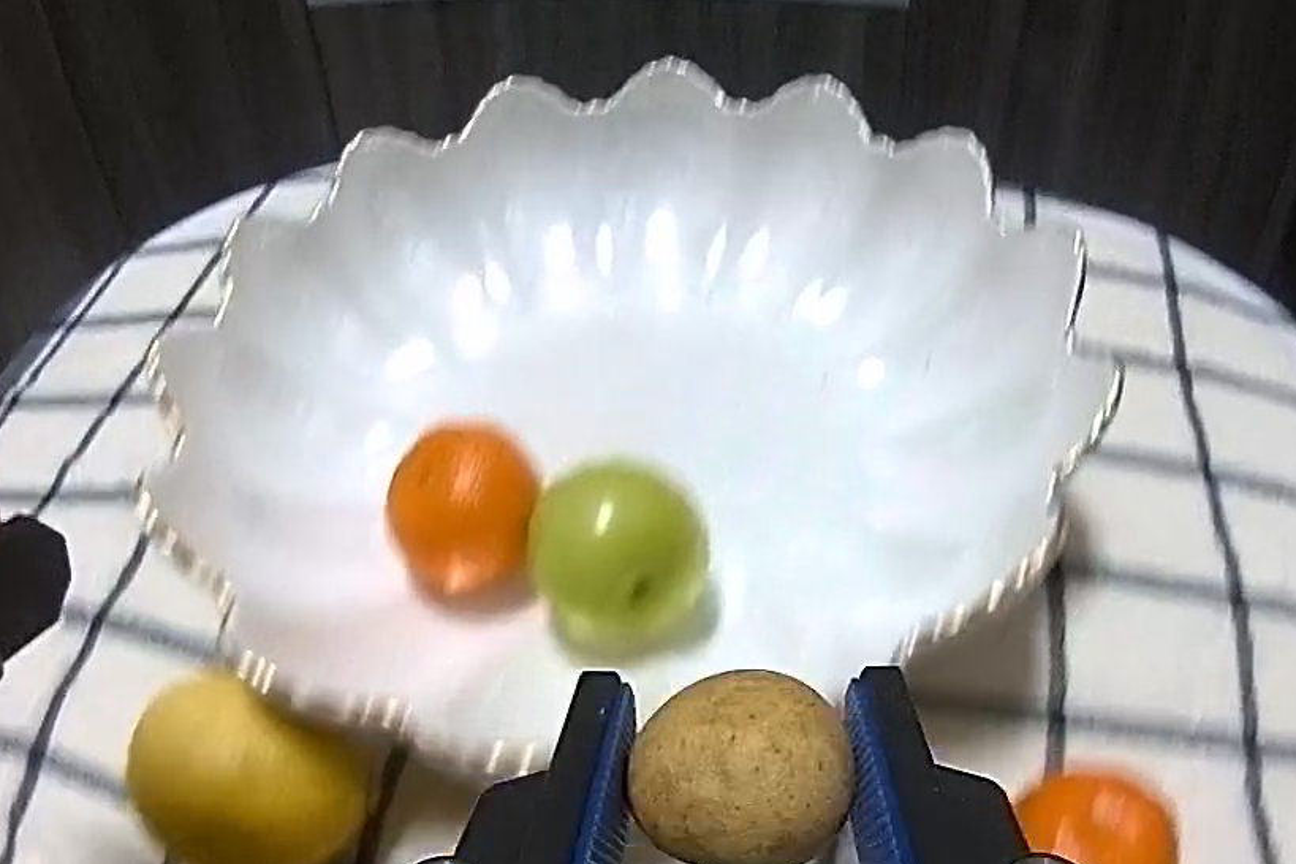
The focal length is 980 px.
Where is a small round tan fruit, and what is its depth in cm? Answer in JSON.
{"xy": [742, 771], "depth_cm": 10.4}
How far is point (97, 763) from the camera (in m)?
0.237
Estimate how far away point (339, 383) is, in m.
0.322
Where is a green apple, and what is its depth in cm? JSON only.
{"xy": [621, 546], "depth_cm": 24.3}
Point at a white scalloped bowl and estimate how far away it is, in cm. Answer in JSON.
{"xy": [723, 238], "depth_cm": 37.4}
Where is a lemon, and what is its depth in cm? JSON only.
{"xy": [238, 776], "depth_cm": 19.3}
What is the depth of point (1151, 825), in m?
0.198
